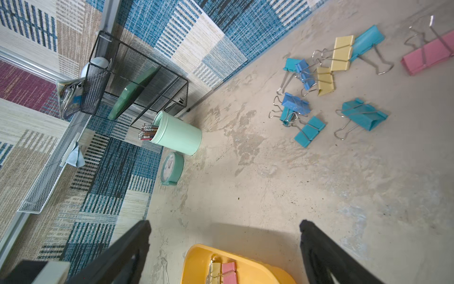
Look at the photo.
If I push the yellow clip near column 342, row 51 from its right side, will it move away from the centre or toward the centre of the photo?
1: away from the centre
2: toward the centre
2
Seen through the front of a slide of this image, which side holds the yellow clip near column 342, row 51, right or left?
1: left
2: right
2
